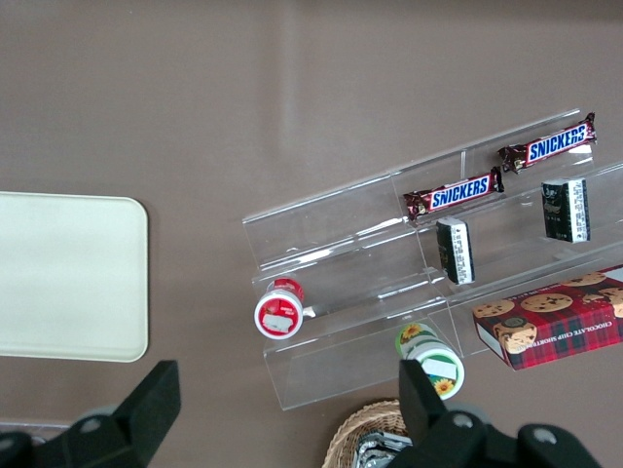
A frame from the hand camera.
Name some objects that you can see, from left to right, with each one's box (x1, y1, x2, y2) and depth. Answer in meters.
clear plastic organizer: [243, 109, 623, 410]; 0.589 m
white red-lidded container: [254, 278, 304, 339]; 0.420 m
wicker basket: [322, 400, 408, 468]; 0.585 m
white green-lidded container: [395, 323, 464, 400]; 0.340 m
chocolate candy bar: [403, 167, 504, 221]; 0.501 m
small black box: [436, 217, 475, 285]; 0.435 m
small black box: [541, 178, 590, 243]; 0.425 m

